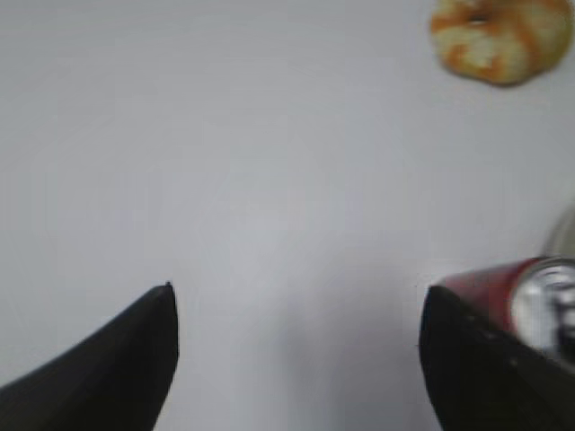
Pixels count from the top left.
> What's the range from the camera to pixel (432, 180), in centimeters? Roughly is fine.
It's roughly 35 cm from the lens.
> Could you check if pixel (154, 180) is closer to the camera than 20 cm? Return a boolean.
False
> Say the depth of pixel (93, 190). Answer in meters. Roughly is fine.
0.36 m, roughly.
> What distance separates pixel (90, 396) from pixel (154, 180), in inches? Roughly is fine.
I get 12 in.
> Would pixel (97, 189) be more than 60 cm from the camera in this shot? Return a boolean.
False
